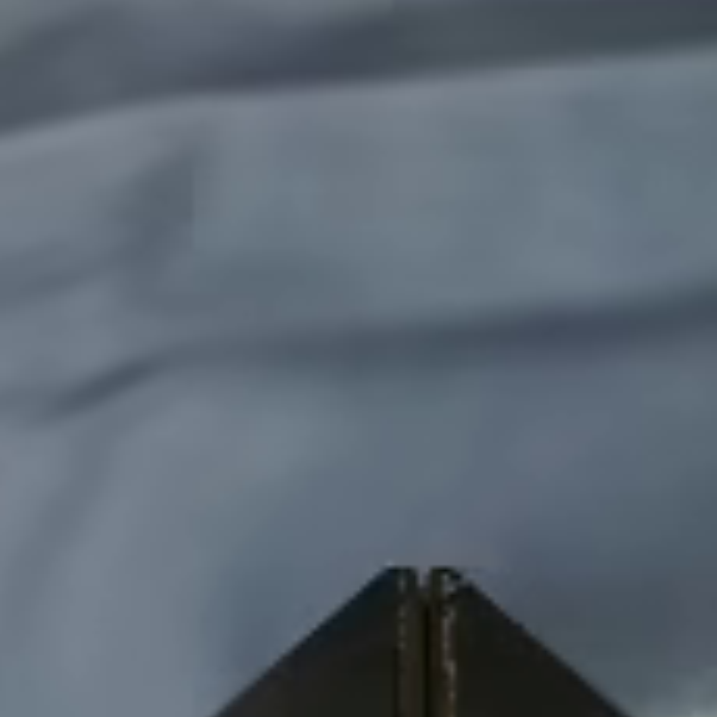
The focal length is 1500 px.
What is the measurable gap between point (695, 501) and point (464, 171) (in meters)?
0.10

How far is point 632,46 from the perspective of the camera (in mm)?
323

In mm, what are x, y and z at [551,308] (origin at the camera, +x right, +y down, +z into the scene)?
(41, -11, 314)

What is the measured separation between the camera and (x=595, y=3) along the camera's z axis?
315 millimetres

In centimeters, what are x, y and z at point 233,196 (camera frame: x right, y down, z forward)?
(-2.2, -2.9, 26.6)

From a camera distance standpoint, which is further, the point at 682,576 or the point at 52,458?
the point at 682,576

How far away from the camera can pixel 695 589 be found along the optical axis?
0.35 metres

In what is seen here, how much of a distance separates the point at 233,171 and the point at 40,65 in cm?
3.9

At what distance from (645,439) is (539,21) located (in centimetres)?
9.5

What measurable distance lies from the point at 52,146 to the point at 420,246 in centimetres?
7.8

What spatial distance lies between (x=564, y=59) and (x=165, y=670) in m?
0.15

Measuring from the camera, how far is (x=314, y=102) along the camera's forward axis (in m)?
0.28

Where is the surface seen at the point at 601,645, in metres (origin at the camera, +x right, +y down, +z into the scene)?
(0.054, 0.064, 0.331)

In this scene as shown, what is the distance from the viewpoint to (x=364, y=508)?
28.8cm

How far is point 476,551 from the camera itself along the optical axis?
1.004ft

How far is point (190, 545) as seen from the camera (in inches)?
10.45

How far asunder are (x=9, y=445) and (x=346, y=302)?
7.0 cm

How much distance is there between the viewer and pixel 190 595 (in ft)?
0.87

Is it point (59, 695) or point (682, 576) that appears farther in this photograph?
point (682, 576)

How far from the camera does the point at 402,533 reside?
0.29 metres
